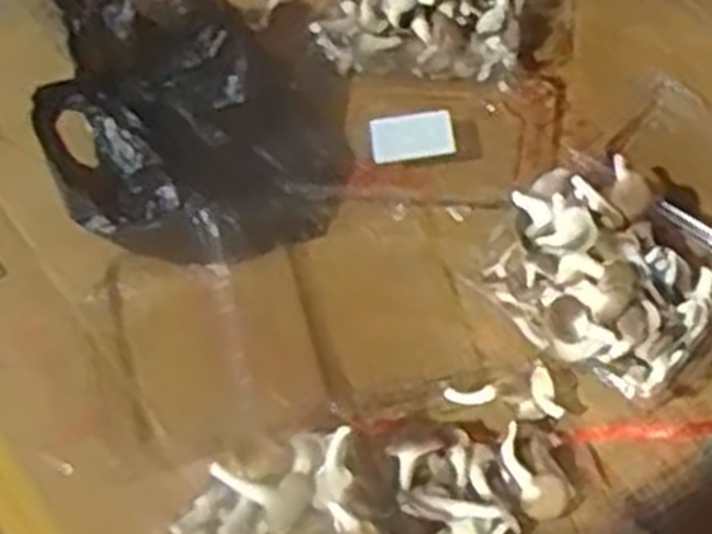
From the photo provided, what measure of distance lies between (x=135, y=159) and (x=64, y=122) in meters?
0.064

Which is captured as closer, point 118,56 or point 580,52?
point 118,56

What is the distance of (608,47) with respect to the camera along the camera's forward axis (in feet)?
2.929

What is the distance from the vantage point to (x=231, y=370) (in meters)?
0.803

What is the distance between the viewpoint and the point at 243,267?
32.09 inches

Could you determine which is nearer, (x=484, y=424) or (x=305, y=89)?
(x=484, y=424)

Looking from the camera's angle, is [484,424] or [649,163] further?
[649,163]

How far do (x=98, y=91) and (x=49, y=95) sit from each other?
0.034m

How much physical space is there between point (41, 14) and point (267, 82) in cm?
23.9

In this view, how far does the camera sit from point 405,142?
2.720 feet

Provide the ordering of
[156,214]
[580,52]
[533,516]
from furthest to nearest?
1. [580,52]
2. [156,214]
3. [533,516]

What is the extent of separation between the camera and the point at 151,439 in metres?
0.754

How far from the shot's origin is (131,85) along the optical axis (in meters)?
0.817

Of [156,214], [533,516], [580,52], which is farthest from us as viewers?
[580,52]

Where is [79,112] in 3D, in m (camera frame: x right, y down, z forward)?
(-0.193, -0.110, 0.826)

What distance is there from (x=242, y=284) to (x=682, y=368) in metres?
0.321

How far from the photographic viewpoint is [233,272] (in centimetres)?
81.4

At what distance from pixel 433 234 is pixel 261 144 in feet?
0.469

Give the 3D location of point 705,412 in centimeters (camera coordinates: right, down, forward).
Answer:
(23.5, 9.9, 71.2)

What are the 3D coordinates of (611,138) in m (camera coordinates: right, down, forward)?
(0.201, -0.102, 0.844)

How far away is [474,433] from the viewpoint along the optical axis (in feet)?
2.378

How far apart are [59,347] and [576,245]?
0.368 metres

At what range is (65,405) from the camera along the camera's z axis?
0.787m
